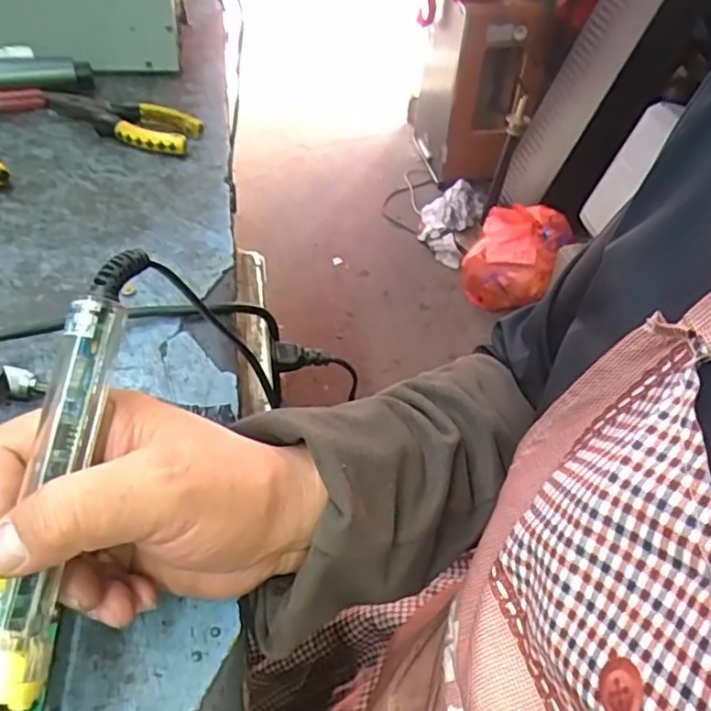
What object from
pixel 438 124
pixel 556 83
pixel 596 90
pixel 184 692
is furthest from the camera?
pixel 438 124

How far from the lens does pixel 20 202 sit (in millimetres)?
509

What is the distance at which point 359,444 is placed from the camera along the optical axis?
0.30m

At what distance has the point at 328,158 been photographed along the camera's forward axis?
2.42 m

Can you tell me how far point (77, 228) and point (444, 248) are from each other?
1481 mm

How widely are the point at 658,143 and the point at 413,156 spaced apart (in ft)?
3.69

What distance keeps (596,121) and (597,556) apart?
1687 mm

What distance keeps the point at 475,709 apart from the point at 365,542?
0.08 metres

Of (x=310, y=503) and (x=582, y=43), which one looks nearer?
(x=310, y=503)

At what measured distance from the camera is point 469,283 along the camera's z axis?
5.527 feet

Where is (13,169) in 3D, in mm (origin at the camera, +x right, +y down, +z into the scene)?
(-284, -155, 543)

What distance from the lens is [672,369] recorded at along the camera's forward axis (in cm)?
22.9

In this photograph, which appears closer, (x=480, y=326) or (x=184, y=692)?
(x=184, y=692)

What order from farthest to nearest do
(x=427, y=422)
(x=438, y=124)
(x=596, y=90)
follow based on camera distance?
(x=438, y=124) → (x=596, y=90) → (x=427, y=422)

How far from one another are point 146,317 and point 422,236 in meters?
1.58

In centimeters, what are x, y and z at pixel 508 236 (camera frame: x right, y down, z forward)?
(39.2, -30.3, 167.0)

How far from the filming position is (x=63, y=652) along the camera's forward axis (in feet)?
0.91

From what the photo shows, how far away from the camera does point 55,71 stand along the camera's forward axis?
69.7cm

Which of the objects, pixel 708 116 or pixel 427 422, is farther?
pixel 427 422

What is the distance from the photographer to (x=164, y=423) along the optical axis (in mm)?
258

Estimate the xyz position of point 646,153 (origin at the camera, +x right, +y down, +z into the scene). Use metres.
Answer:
(0.645, -0.448, 1.451)

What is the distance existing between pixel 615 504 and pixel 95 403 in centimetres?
18.5

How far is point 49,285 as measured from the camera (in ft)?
1.46
